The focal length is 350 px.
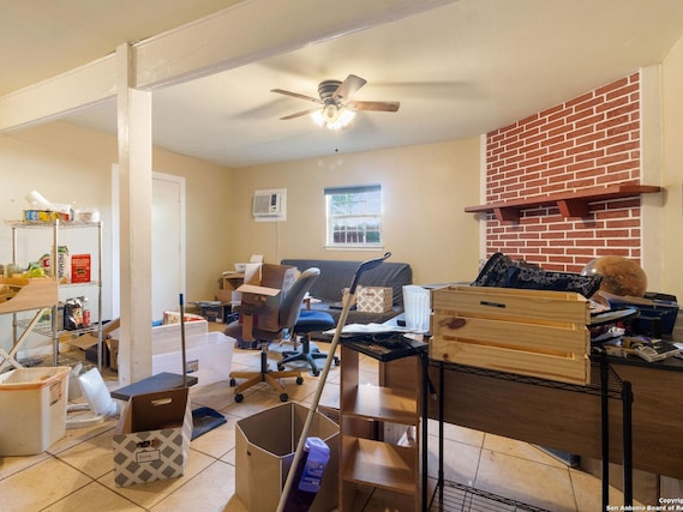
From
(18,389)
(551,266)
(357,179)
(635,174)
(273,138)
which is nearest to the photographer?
(18,389)

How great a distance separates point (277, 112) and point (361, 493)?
3.02 meters

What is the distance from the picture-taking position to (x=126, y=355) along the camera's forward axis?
214cm

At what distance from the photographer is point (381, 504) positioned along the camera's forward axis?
4.96 ft

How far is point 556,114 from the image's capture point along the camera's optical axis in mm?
3201

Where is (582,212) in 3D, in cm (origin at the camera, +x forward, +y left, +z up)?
(295, -198, 36)

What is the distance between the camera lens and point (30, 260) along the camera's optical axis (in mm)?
3271

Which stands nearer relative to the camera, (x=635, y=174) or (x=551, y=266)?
(x=635, y=174)

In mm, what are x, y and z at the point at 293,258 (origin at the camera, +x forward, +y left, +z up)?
(5181, 734, -35)

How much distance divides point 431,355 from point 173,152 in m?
4.63

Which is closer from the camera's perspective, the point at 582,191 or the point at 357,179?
the point at 582,191

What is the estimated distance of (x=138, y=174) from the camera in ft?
7.02

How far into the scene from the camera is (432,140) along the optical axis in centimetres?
423

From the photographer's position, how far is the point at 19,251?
10.5 ft

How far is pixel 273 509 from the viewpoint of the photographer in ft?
4.40

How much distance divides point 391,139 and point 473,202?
1208mm

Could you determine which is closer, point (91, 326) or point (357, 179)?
point (91, 326)

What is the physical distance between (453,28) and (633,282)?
162 centimetres

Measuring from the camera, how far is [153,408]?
178 cm

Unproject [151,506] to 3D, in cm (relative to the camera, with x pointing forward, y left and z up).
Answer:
(144, 81, -107)

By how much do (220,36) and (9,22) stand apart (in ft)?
4.04

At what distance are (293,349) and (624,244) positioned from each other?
3035mm

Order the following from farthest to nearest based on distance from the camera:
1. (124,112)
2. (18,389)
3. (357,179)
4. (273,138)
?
(357,179) > (273,138) > (124,112) > (18,389)
